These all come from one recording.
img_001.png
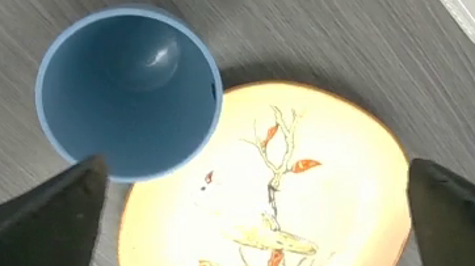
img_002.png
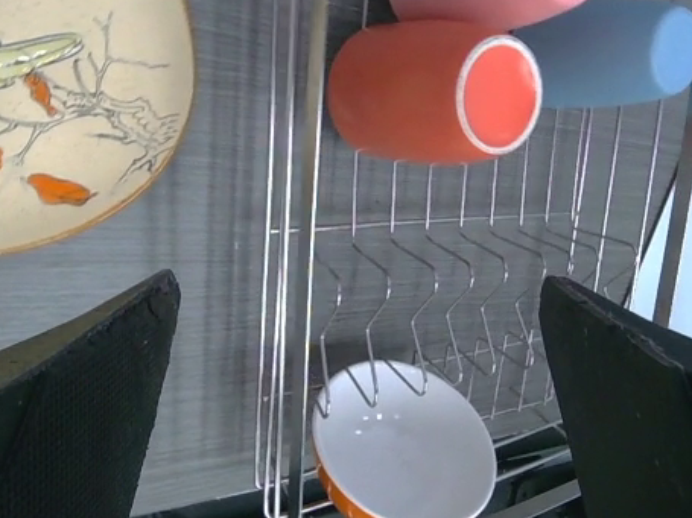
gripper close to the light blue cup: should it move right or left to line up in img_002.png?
right
